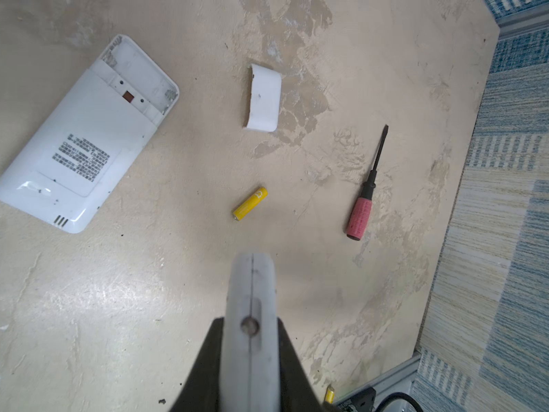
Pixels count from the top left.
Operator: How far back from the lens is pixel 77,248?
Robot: I'd estimate 15.9 cm.
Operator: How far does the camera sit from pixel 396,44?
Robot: Roughly 34.0 cm from the viewpoint.
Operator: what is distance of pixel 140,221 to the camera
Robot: Its depth is about 18.2 cm.
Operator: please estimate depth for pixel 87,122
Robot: Roughly 13.5 cm.
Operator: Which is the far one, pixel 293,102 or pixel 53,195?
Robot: Pixel 293,102 is the more distant one.
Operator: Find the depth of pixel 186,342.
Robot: 23.1 cm, roughly.
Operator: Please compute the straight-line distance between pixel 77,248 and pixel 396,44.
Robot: ~43.9 cm
